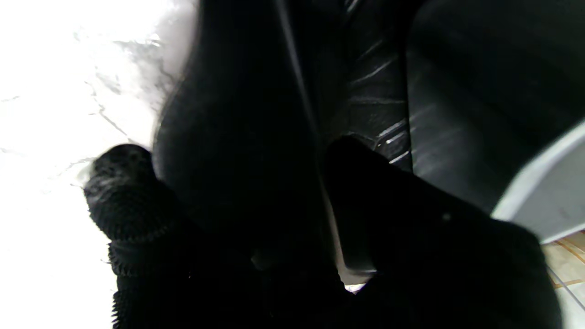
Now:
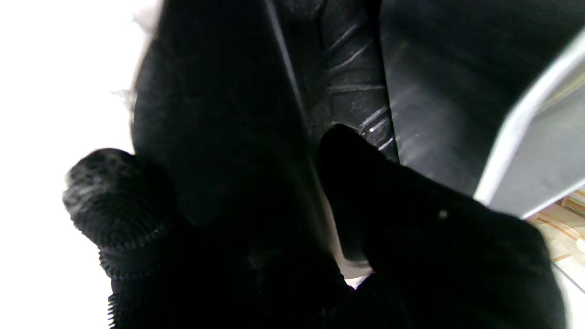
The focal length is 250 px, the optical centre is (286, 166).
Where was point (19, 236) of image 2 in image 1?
[24, 192]
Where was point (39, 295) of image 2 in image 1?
[41, 254]
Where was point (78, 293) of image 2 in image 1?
[80, 257]
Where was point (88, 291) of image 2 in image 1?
[91, 256]
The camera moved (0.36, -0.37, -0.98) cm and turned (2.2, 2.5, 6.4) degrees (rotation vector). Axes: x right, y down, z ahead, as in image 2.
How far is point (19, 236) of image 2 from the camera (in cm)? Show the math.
Match in image 1: (24, 192)
Lens distortion: too large to triangulate
Depth by eye ≈ 12.0 cm
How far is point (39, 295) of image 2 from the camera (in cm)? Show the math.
Match in image 1: (41, 254)
Lens distortion: too large to triangulate
Depth by eye ≈ 15.7 cm
